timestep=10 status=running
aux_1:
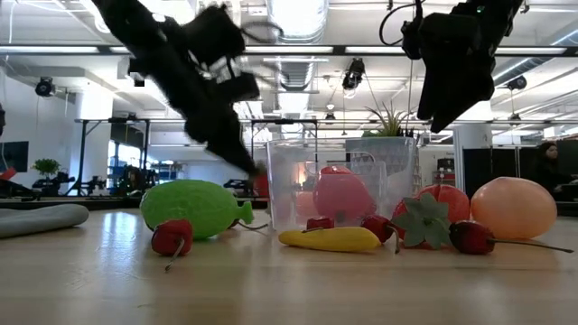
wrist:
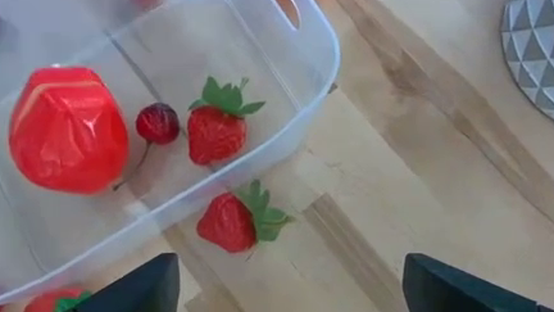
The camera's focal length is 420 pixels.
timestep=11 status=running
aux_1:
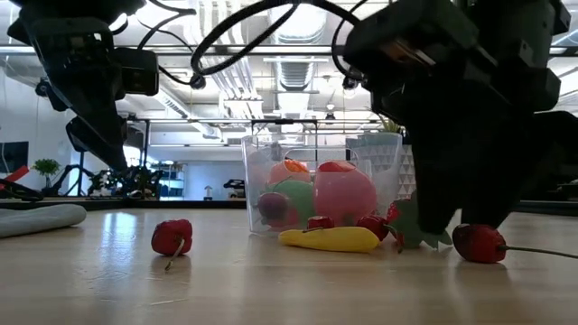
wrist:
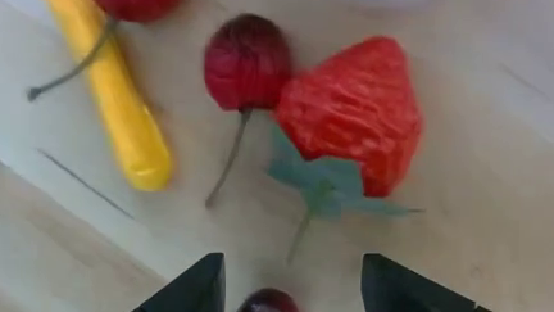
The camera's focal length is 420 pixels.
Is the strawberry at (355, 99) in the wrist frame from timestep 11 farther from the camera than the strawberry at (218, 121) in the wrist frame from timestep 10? no
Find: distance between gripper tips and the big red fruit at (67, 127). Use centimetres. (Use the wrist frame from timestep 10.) 14.0 cm
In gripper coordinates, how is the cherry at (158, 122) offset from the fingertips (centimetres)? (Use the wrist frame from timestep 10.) 6.8 cm left / 1.5 cm up / 13.1 cm forward
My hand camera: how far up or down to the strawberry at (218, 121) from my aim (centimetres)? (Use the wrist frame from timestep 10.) 1.8 cm up
